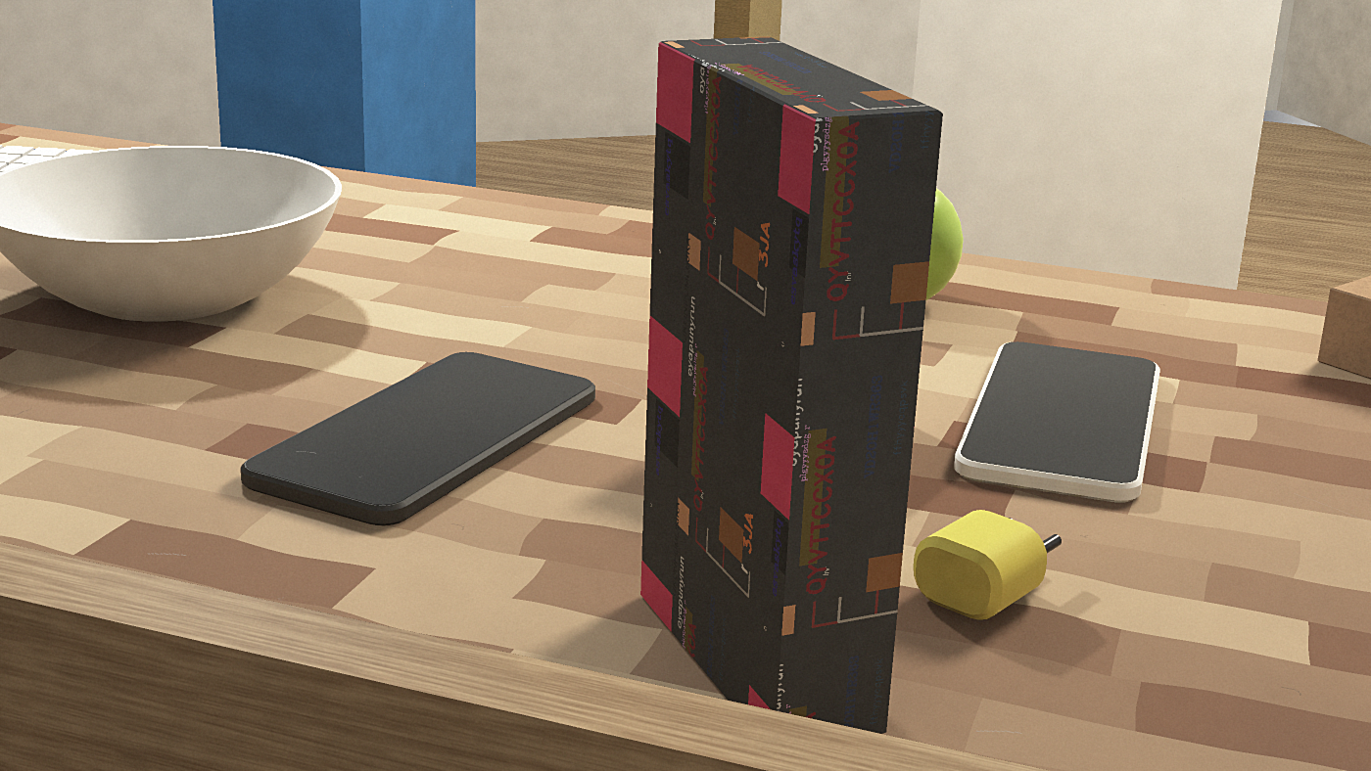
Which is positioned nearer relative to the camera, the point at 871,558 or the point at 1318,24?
the point at 871,558

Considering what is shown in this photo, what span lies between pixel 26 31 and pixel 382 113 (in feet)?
7.540

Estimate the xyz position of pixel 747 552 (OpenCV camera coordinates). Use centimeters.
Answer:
(1.8, 4.8, 52.5)

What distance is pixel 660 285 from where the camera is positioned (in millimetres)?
564

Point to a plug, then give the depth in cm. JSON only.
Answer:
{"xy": [981, 564], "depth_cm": 59.6}

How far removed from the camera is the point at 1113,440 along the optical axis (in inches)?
28.91

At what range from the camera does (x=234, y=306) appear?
859 millimetres

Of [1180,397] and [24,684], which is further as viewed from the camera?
[1180,397]

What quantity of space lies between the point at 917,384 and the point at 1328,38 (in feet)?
16.144

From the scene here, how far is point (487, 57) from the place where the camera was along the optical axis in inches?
176.11

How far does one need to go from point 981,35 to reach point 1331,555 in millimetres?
2201

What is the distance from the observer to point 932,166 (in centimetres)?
47.4

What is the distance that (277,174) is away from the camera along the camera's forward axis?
928mm

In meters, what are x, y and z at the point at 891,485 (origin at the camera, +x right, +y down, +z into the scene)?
(0.058, 0.028, 0.506)

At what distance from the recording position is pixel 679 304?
55.2 centimetres

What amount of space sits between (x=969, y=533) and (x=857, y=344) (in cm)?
14.8

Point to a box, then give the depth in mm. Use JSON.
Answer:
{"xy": [783, 370], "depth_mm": 489}

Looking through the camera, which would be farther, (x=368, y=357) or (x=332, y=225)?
(x=332, y=225)

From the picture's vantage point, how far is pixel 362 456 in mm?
692
